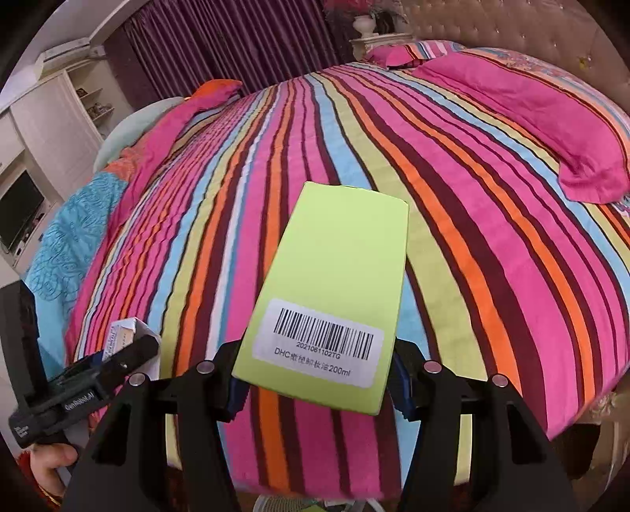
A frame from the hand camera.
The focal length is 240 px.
<question>As seen in the photo, which lies farther from the camera: the surface at (301, 351) or the surface at (389, 421)? Reply in plain English.</question>
<answer>Measured from the camera, the farther of the surface at (301, 351) and the surface at (389, 421) is the surface at (389, 421).</answer>
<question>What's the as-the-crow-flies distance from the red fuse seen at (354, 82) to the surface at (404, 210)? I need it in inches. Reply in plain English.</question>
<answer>This photo doesn't show any red fuse.</answer>
<question>What's the distance from my viewpoint to the lime-green box? I need it in inches. Reply in plain English.</question>
<answer>Measured from the camera, the lime-green box is 3.1 inches away.</answer>
